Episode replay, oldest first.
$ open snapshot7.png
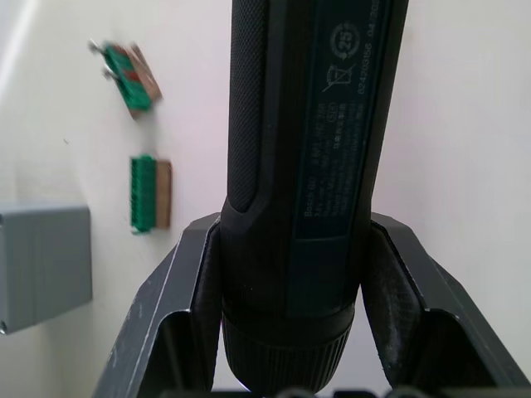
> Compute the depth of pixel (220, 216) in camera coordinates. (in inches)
3.4 inches
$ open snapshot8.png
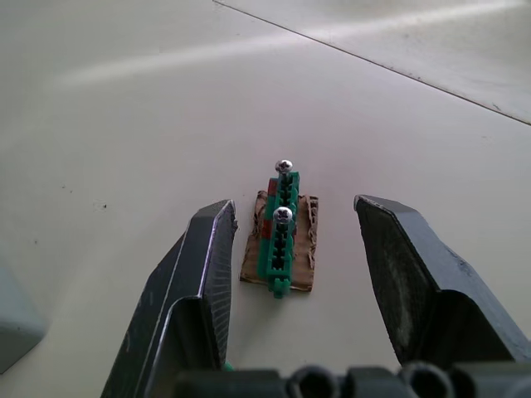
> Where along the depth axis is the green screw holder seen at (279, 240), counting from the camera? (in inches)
4.4 inches
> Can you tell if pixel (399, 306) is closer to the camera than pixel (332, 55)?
yes
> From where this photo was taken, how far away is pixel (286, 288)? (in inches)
4.2 inches
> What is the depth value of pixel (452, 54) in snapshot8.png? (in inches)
7.4 inches
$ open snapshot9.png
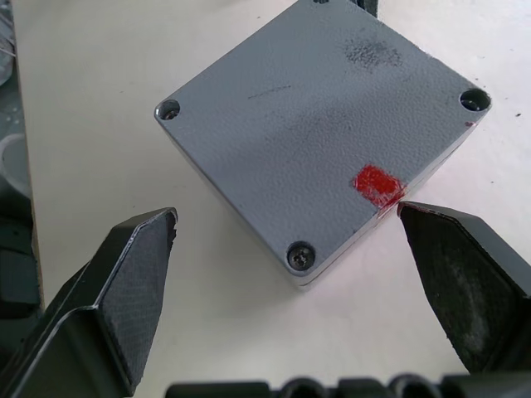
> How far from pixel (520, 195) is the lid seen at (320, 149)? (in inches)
3.9 inches
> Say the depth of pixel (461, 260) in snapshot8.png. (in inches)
2.5 inches
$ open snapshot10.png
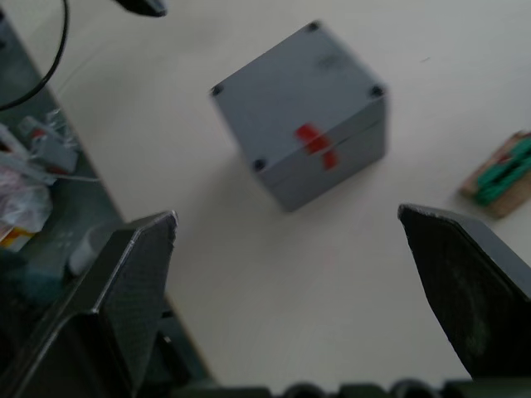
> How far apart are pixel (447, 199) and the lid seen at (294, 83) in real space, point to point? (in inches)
4.1 inches
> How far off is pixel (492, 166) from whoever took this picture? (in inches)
6.5 inches
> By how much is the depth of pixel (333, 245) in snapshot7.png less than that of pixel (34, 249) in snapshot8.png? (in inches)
2.5 inches
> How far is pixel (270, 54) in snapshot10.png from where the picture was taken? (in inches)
7.3 inches
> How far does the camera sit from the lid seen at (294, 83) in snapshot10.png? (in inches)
6.8 inches
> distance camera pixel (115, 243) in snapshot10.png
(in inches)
2.9 inches
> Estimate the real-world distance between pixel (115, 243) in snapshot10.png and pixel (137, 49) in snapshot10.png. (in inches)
12.7 inches
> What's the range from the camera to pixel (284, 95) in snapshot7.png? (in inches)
2.3 inches
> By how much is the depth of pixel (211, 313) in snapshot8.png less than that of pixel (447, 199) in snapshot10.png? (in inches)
4.3 inches
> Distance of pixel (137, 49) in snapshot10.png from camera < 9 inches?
no
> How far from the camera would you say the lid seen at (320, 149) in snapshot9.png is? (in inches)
3.7 inches
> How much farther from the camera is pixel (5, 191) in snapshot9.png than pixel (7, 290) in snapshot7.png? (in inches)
3.3 inches
